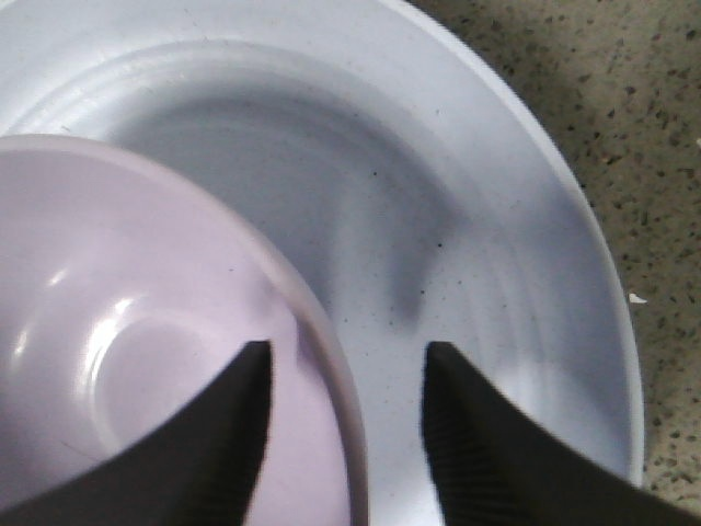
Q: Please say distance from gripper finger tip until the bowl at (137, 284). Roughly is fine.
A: 7 cm
